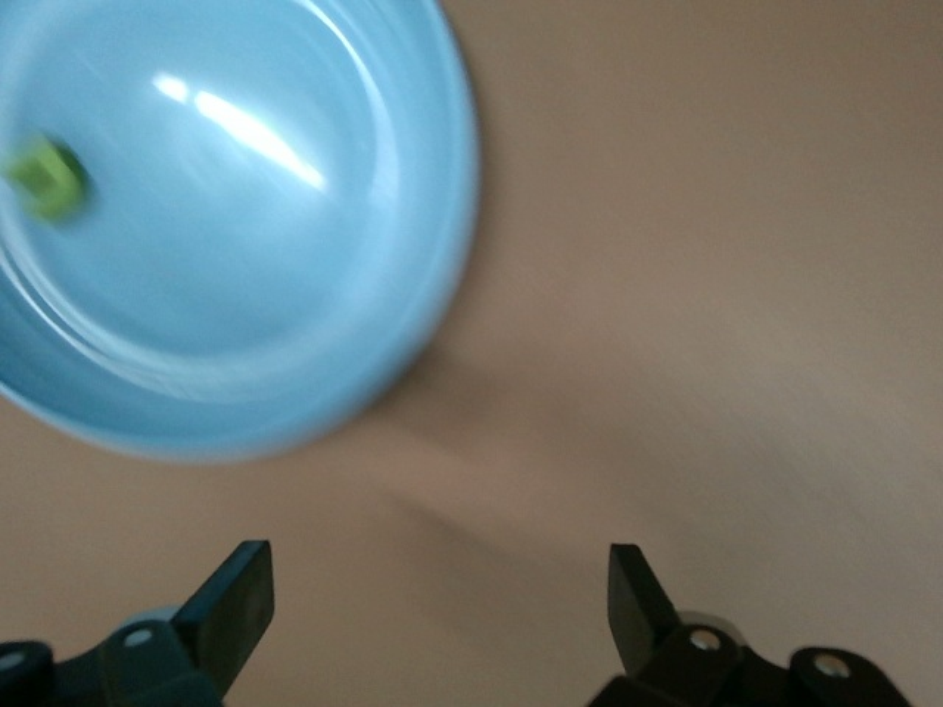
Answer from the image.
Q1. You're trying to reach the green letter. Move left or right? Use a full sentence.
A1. To bring the tool in line with the green letter, nudge it left.

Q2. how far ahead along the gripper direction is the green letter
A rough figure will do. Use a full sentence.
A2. Projected onto the approach axis, the distance from the fingertips to the green letter comes to 5cm.

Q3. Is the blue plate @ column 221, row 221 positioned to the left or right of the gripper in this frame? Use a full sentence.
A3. In the photo, the blue plate is found to the left of the gripper.

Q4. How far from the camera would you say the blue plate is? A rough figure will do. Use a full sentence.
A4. The camera is separated from the blue plate by 20cm.

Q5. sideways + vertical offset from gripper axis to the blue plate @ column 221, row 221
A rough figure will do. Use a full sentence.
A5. To line the gripper up with the blue plate @ column 221, row 221 in its own frame, it should move 8cm to the left and 11cm up.

